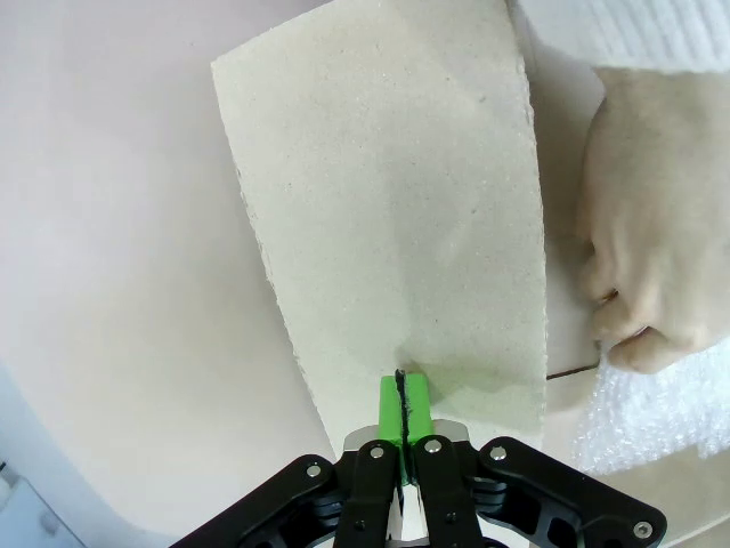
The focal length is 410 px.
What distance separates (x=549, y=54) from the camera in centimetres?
17.0

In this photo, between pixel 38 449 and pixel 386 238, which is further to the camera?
pixel 38 449

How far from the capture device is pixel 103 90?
19.6 cm

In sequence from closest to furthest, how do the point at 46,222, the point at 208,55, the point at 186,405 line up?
the point at 208,55, the point at 46,222, the point at 186,405

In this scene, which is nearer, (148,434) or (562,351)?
(562,351)

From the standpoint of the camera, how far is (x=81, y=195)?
0.741 ft

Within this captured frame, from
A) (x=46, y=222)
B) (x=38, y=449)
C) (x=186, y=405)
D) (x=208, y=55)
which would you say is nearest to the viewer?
(x=208, y=55)

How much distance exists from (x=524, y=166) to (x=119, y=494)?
0.515 m

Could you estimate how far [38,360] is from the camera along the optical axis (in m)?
0.299

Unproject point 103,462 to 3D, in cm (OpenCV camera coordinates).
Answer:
(-28.0, 20.0, 35.2)

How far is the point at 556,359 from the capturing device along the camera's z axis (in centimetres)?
24.1

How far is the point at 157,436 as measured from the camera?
1.030 feet

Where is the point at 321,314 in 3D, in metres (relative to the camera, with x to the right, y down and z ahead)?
(-0.016, 0.014, 0.158)

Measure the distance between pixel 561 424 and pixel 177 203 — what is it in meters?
0.296

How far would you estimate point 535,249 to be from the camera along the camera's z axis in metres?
0.118

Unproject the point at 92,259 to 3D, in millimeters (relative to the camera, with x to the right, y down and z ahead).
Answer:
(-187, -13, 245)

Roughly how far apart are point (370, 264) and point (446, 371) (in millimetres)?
48

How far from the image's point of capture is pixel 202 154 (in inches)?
8.23

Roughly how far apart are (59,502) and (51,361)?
1.149 ft

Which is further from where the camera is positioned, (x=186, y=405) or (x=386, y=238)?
(x=186, y=405)

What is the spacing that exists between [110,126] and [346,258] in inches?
7.11

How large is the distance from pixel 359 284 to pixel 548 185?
12.3 cm

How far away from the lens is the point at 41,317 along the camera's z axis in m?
0.276
